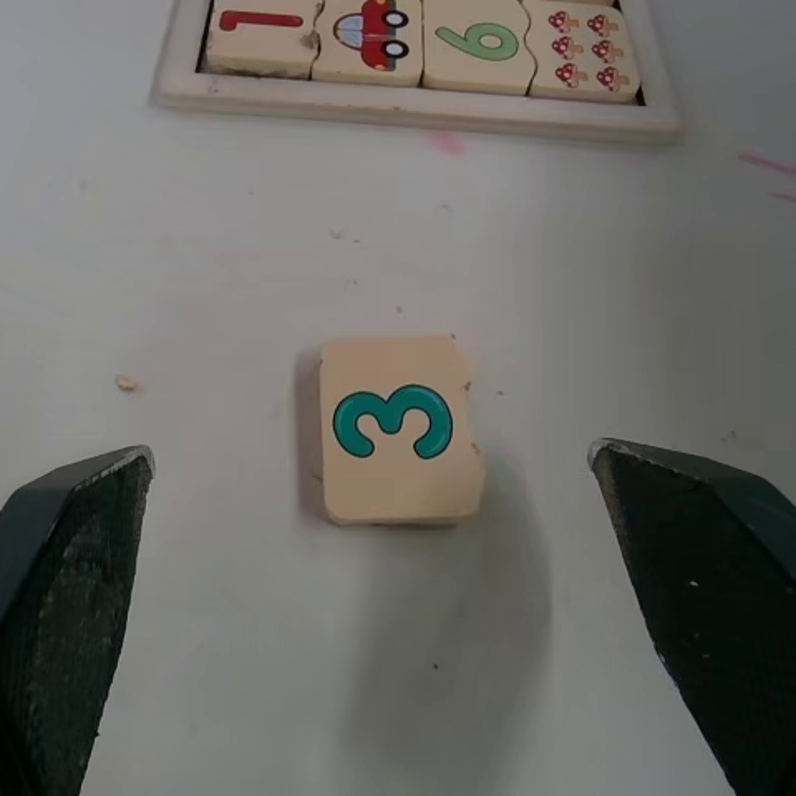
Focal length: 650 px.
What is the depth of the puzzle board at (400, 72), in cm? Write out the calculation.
Real size: about 13.0 cm
Edges: (158, 72), (665, 72)
Size in pixels = 665 - 158 = 507 px
Distance from the camera = focal length * real size / size in pixels = 650 * 13.0 / 507 = 16.7 cm
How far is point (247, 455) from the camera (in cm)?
11.5
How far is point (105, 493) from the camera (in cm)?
8.3
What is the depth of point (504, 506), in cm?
11.2
